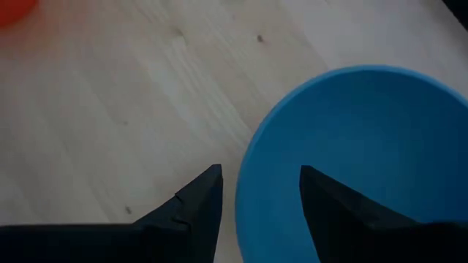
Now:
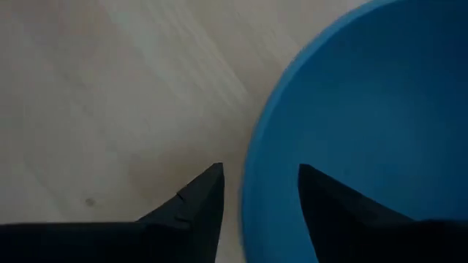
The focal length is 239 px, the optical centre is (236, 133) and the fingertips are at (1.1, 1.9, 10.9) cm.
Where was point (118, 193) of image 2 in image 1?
[148, 205]
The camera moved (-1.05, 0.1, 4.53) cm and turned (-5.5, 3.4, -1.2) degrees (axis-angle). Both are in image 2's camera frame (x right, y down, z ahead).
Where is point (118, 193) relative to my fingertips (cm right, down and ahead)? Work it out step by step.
Match in image 1: (148, 205)
Lens distortion: small
Without the rotation = (148, 205) rotated by (5.5, -3.4, 1.2) degrees = (133, 180)
Disparity in x = 133 - 118 = 15 px
Pixels from centre = 133 - 236 = -103 px
Depth = (focal length * move right - pixels from centre * move ahead) / disparity = (239 * (-1.05) - (-103) * 4.53) / 15 = (-250.95 - (-466.59)) / 15 = 215.64 / 15 = 14.4 cm
Right of the camera = (x - centre x) * depth / focal length = (118 - 236) * 14.4 / 239 = -7.1 cm
Down from the camera = (y - centre y) * depth / focal length = (193 - 133) * 14.4 / 239 = 3.6 cm
Offset = (right, down, depth) - fingertips = (-7.1, 3.6, 14.4) - (1.1, 1.9, 10.9) = (-8.2, 1.7, 3.5) cm
Would the fingertips close on that exact spot? no
